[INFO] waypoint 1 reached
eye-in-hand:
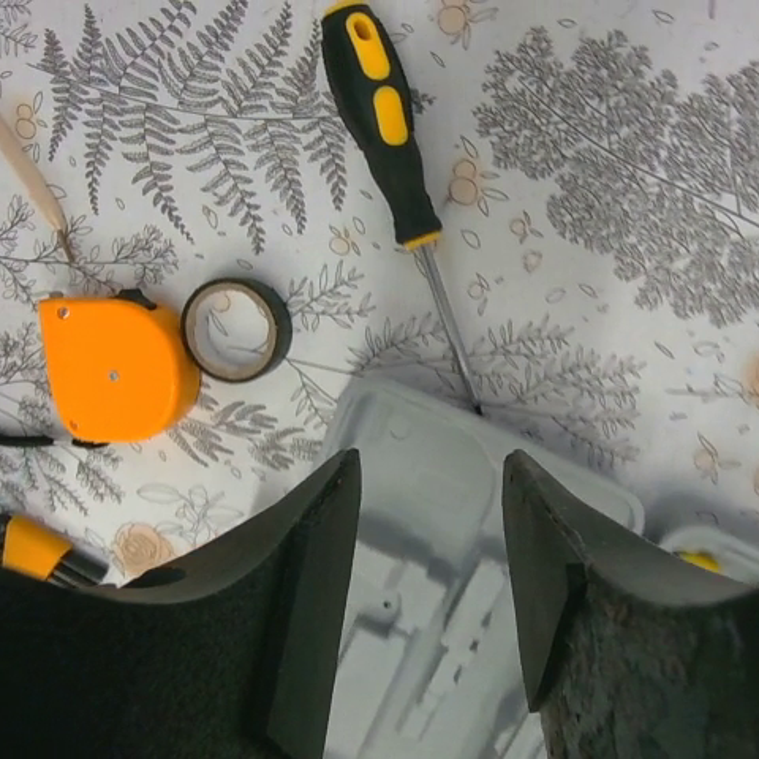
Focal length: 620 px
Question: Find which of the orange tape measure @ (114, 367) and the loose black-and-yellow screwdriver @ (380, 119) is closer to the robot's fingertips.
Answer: It's the loose black-and-yellow screwdriver that's closer.

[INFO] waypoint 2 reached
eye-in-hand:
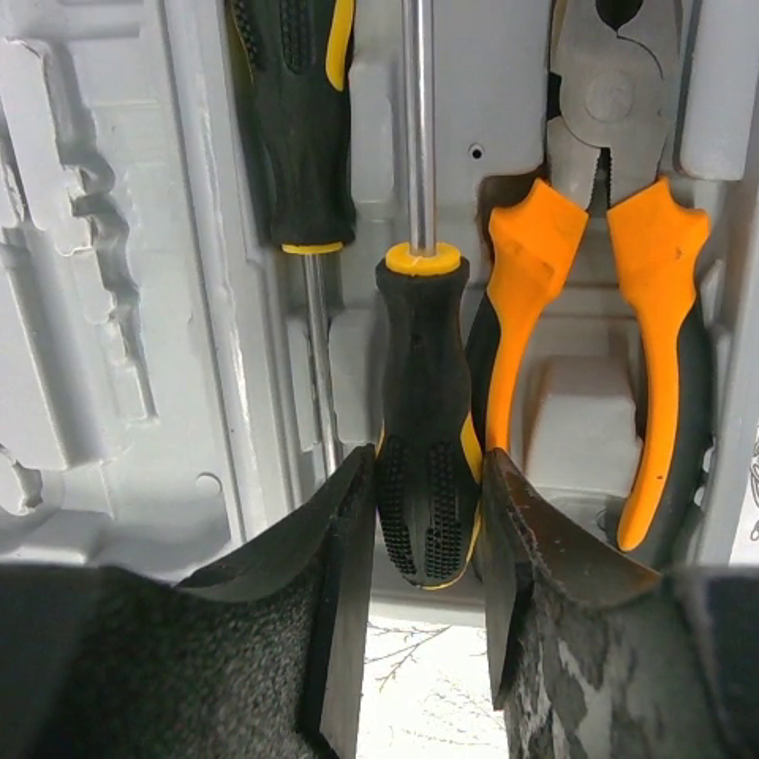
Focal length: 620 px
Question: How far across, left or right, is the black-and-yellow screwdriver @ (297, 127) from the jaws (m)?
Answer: From here, 0.028 m left.

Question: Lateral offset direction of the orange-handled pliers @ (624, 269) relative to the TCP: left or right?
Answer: Going by the photo, right.

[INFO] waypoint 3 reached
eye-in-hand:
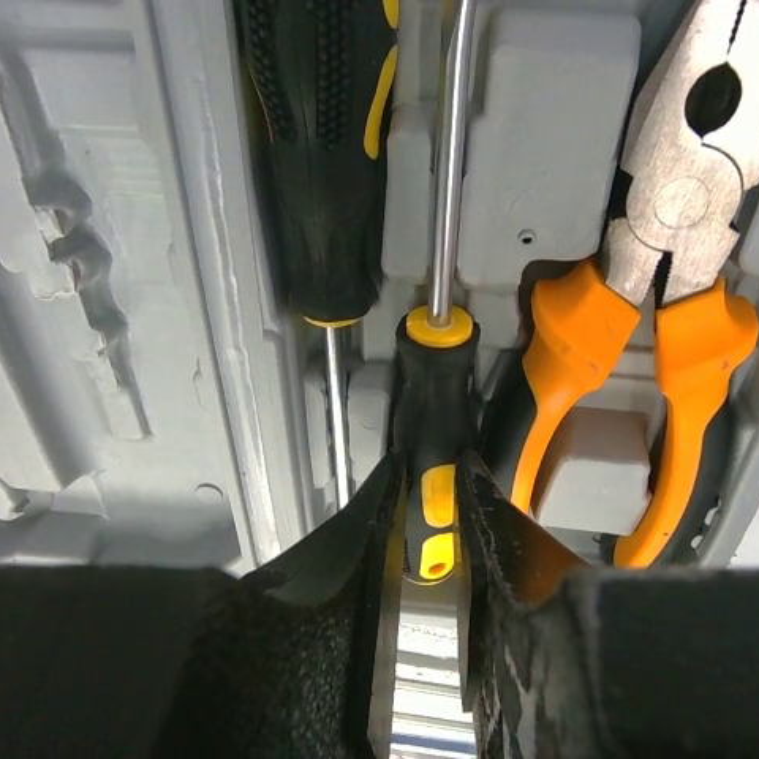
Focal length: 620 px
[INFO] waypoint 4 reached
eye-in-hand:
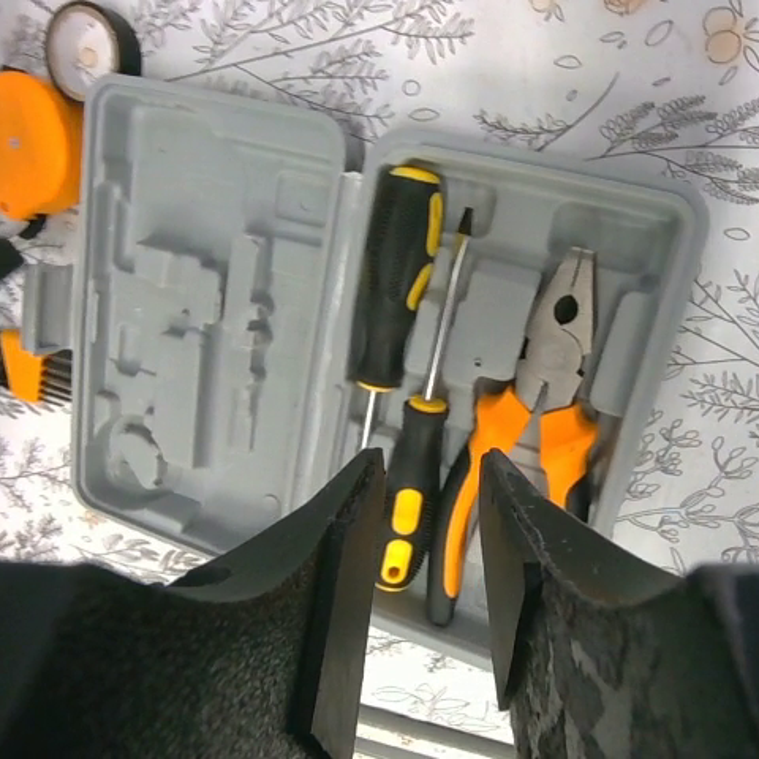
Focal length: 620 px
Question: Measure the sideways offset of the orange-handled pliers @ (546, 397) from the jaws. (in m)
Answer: Roughly 0.042 m right for the orange-handled pliers @ (546, 397).

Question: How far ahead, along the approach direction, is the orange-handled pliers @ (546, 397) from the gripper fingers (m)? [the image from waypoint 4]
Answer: I'd say 0.061 m.

